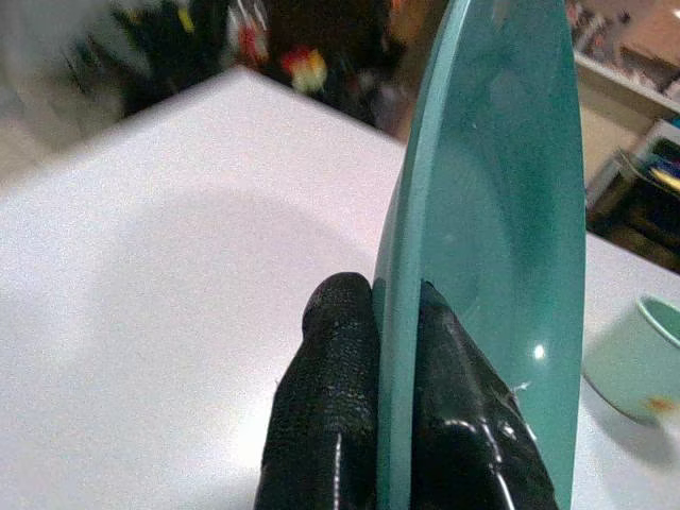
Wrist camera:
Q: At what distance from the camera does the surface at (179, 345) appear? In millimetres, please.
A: 255 millimetres or so.
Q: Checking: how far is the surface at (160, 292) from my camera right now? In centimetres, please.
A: Somewhere near 28.2 centimetres.
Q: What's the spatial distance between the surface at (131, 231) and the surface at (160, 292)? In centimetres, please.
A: 6.5 centimetres or so.
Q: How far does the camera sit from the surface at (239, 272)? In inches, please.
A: The depth is 12.8 inches.
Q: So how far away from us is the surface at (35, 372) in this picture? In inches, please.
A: It's 8.3 inches away.
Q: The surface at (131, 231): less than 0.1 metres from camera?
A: No
